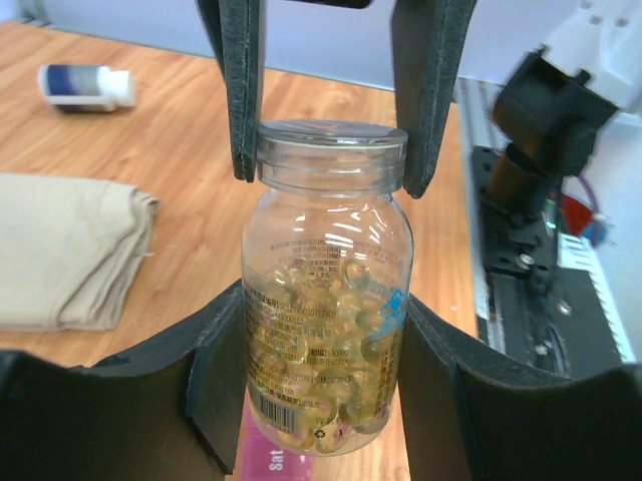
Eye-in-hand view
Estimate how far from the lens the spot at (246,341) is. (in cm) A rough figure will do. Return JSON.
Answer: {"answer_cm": 12}
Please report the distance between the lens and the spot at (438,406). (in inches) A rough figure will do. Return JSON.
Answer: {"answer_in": 3}
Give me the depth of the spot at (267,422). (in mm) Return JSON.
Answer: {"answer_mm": 116}
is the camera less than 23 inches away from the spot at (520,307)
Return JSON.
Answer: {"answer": true}
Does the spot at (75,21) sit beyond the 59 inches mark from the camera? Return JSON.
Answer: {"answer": false}
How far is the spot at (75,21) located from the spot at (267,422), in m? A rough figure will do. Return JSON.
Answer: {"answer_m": 0.83}
